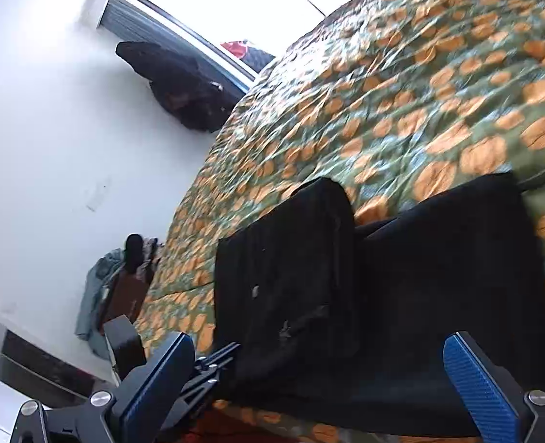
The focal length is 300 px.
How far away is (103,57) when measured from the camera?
231.7 cm

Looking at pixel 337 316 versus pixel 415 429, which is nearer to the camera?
pixel 415 429

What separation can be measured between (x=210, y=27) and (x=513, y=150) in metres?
3.605

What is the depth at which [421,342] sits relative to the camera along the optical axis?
15.5cm

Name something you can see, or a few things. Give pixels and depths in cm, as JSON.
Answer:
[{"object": "bed", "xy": [531, 85], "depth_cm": 19.5}]

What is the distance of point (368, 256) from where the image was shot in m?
0.222

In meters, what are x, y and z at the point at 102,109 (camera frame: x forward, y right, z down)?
(2.253, -1.568, -1.024)

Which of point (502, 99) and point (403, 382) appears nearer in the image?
point (403, 382)

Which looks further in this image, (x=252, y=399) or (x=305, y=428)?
(x=252, y=399)

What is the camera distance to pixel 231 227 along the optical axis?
0.609m

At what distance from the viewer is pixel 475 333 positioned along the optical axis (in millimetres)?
130

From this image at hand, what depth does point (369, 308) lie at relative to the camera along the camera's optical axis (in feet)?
0.660

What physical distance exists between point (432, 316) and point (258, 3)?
333.3 cm

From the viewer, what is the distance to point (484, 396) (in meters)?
0.060

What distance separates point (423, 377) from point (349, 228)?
0.146m

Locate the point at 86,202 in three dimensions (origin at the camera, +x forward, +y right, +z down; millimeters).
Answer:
(2010, -1470, -174)

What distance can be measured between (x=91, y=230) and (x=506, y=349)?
95.30 inches

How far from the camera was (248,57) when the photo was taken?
3.180 meters
